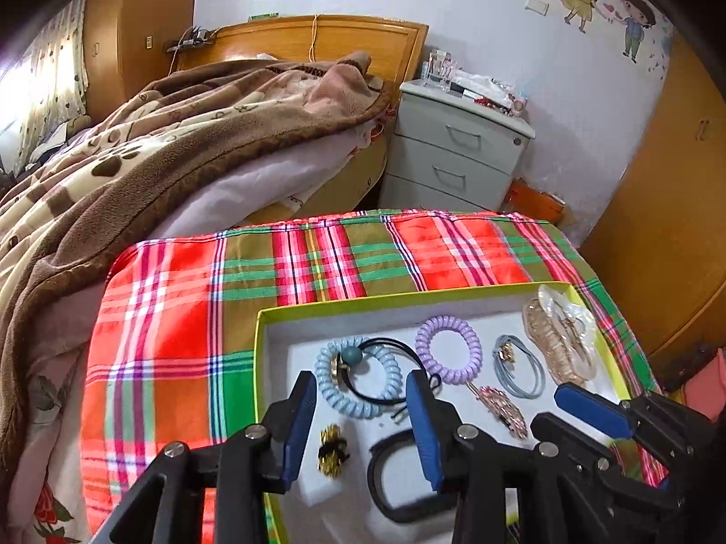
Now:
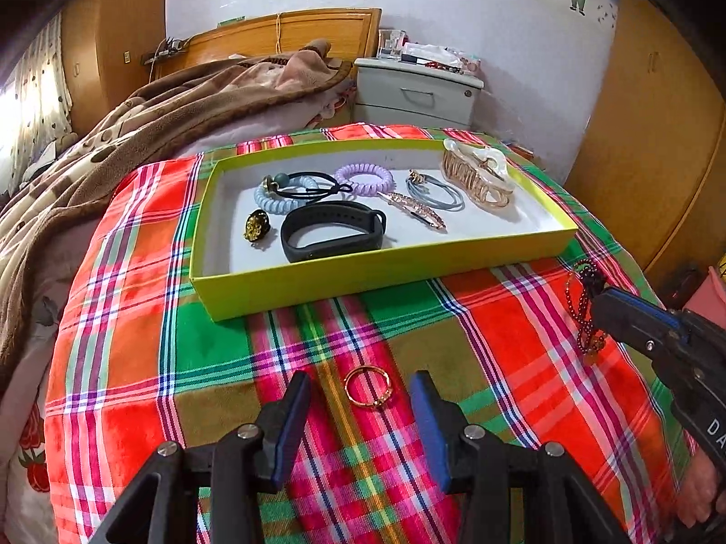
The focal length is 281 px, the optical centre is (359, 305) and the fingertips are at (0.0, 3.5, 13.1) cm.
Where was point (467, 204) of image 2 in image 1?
[546, 379]
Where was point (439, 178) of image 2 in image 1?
[522, 335]
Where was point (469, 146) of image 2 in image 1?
[559, 295]
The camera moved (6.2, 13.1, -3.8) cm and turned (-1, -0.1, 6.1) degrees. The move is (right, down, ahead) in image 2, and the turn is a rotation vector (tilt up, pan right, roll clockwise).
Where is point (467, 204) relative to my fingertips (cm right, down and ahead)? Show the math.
Match in image 1: (546, 379)
Lens distortion: too large to triangulate
Depth by eye ≈ 22.4 cm
Right of the camera ≈ 9.6 cm
Down from the camera ≈ -9.0 cm
Offset = (right, down, depth) - fingertips = (9.6, -9.0, 22.4) - (0.0, 3.5, 13.1) = (9.6, -12.5, 9.3) cm
Between the fingers? no
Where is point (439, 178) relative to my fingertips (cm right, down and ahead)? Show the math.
Match in image 1: (522, 335)
Lens distortion: too large to triangulate
Depth by eye ≈ 25.0 cm
Right of the camera ≈ 7.9 cm
Down from the camera ≈ -12.7 cm
Offset = (right, down, depth) - fingertips = (7.9, -12.7, 25.0) - (0.0, 3.5, 13.1) = (7.9, -16.2, 11.9) cm
Between the fingers? no
